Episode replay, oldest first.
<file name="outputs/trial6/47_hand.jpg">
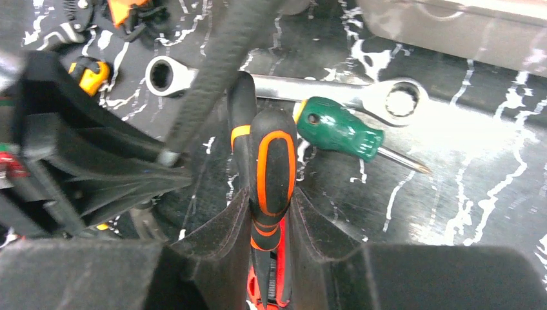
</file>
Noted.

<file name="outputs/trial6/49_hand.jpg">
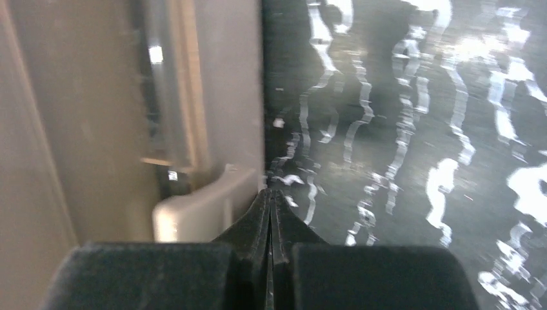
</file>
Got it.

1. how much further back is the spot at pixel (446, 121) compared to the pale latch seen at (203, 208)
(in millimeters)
around 76 millimetres
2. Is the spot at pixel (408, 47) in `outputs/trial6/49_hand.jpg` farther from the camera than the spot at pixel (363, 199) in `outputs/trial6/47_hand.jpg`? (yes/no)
no
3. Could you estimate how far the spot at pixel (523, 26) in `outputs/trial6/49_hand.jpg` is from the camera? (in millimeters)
around 152 millimetres
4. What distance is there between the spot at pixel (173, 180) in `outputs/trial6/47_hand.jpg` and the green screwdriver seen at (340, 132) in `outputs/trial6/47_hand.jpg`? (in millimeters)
around 125 millimetres
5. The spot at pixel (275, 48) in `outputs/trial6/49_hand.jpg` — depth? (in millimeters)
around 202 millimetres
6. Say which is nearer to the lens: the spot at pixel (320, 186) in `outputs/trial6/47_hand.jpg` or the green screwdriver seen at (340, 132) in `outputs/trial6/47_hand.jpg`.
the green screwdriver seen at (340, 132) in `outputs/trial6/47_hand.jpg`
